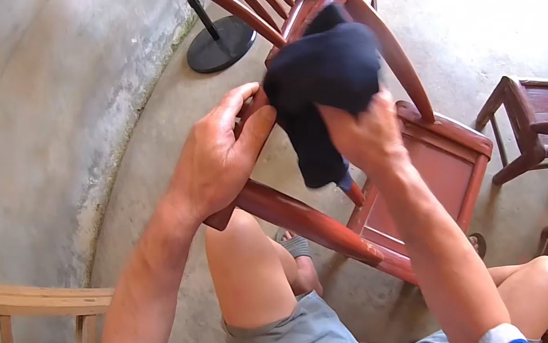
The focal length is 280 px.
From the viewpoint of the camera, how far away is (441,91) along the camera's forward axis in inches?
33.90

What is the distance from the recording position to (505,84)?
0.550 m

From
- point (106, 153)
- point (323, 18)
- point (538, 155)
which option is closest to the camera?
point (323, 18)

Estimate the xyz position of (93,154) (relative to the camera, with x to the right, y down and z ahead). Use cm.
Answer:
(-82.1, -10.4, 105.5)

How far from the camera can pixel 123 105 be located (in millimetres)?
1123

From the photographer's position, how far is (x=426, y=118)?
51.7cm

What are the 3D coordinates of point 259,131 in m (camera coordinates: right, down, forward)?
(-0.014, -0.037, 0.251)

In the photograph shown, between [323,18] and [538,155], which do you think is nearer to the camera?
[323,18]

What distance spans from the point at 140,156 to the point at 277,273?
0.985 metres

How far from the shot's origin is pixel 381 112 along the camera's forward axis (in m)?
0.239

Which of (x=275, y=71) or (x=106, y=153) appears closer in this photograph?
(x=275, y=71)

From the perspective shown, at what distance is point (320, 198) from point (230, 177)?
68.3 cm

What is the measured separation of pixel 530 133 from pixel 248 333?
0.797 m

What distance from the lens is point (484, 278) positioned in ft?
0.659

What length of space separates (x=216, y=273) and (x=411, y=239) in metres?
0.312

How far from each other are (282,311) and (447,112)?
87.3 centimetres

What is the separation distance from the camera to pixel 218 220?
275 millimetres

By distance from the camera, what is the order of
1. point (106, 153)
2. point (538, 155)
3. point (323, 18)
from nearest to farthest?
point (323, 18) < point (538, 155) < point (106, 153)

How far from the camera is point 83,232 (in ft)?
3.393

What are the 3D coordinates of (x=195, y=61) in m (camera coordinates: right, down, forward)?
(-0.384, -0.520, 1.204)

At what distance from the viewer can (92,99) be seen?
37.39 inches

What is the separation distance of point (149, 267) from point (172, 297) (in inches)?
2.10
